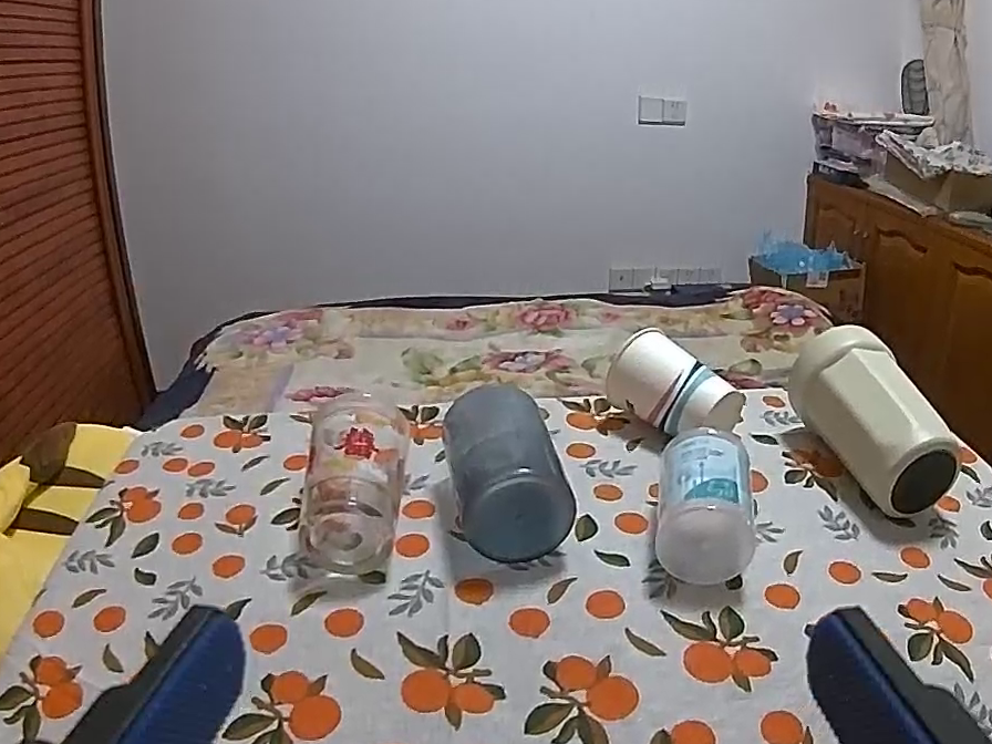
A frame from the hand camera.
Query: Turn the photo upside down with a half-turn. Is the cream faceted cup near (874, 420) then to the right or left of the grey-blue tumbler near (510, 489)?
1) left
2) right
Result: 1
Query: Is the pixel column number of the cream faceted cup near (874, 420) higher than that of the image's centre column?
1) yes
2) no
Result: 1
